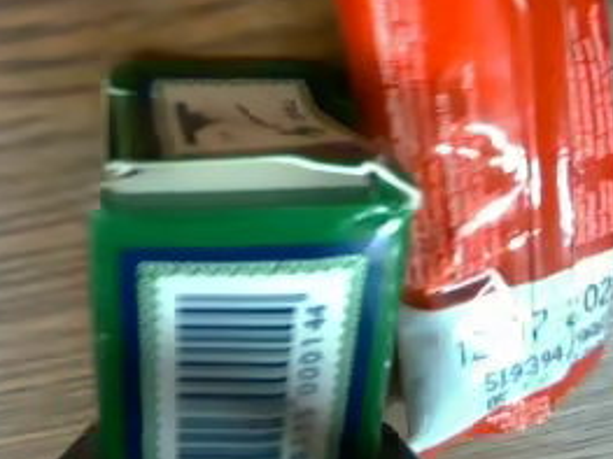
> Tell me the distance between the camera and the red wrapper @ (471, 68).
roughly 0.073m
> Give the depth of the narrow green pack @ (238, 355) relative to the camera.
roughly 0.064m
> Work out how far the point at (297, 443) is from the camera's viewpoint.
roughly 0.069m
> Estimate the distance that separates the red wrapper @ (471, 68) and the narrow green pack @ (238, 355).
roughly 0.035m
